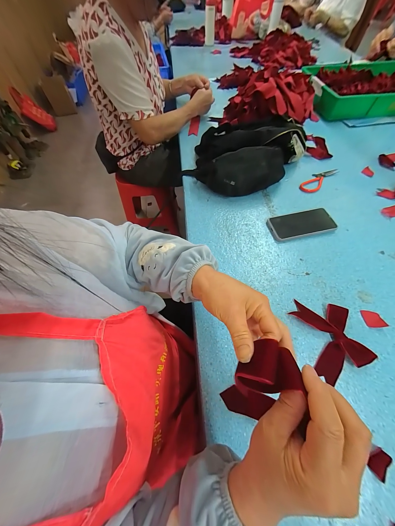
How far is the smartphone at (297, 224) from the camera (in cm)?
49.1
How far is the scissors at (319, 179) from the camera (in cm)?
58.9
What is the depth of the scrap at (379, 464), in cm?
27.0
